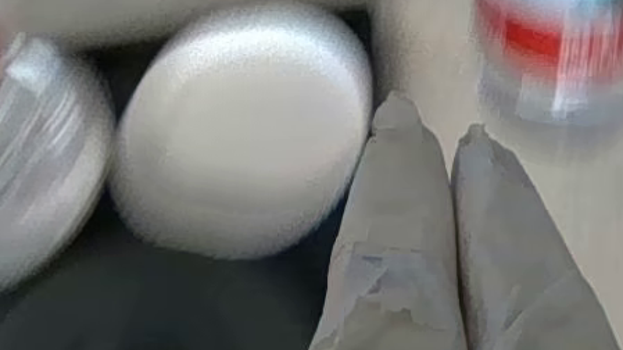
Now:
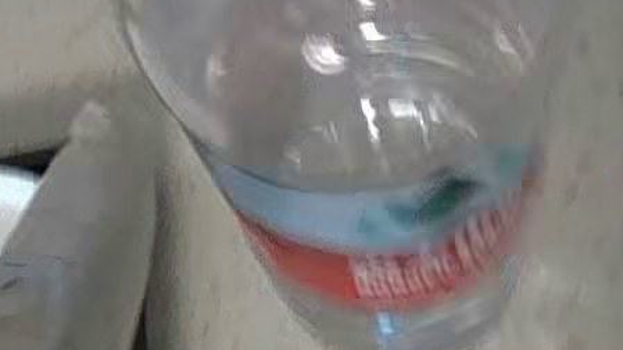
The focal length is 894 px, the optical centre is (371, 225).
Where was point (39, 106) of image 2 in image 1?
out of view
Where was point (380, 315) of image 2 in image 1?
[559, 89]
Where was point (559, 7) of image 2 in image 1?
out of view
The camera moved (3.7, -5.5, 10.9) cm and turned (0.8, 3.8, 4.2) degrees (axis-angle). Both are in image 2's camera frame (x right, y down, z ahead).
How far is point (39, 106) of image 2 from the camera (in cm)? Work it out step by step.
Same point in image 1: out of view, so can't triangulate
Depth by eye ≈ 26.6 cm
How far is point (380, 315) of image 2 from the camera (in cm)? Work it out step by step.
Same point in image 1: (559, 89)
Lens distortion: small
Corrected for the turn = (559, 89) rotated by (-0.8, -3.8, -4.2) degrees = (488, 92)
Parallax in y = 92 − 315 = -223 px
Pixels from centre = 92 − 225 = -133 px
Depth = (focal length × move down − pixels from centre × move ahead) / parallax = (894 × (-5.5) − (-133) × 10.9) / (-223) = (-4917 − (-1449.7)) / (-223) = -3467.3 / (-223) = 15.5 cm
